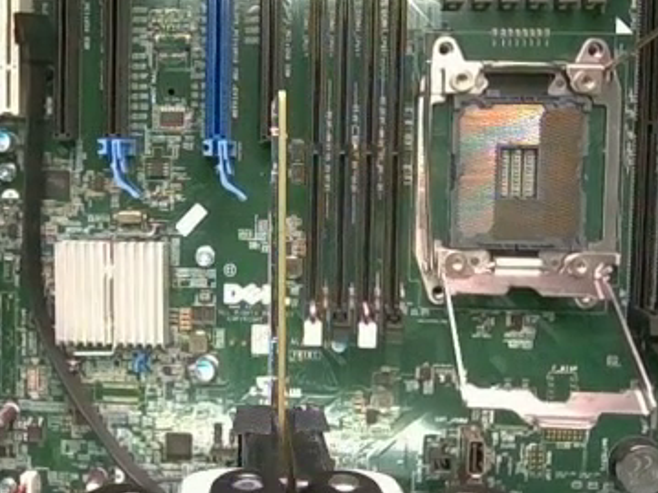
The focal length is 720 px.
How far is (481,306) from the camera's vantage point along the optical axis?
0.960ft

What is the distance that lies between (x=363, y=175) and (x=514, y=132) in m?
0.06

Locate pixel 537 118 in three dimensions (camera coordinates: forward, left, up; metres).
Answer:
(0.284, -0.079, 0.049)

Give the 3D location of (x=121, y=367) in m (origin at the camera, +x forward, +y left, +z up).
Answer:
(0.290, 0.085, -0.049)

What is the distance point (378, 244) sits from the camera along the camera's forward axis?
0.29 meters

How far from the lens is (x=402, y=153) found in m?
0.28

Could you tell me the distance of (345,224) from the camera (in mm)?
285

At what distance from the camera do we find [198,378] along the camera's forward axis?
0.955 feet

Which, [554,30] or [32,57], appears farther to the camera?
[554,30]

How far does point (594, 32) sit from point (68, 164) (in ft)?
0.69

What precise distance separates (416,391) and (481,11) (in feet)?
0.49

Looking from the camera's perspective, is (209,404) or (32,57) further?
(209,404)

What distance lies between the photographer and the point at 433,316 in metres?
0.29

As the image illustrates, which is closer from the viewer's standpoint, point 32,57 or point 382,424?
point 32,57

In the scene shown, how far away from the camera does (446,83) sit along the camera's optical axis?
28.1 cm

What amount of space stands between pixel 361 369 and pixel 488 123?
0.11 meters

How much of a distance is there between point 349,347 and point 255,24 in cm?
13.3

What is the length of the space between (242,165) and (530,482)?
17.0 centimetres

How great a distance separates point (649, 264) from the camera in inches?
11.37

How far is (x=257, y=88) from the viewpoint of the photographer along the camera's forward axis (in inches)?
11.05

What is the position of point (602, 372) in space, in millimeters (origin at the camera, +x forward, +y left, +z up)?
(297, -106, -49)
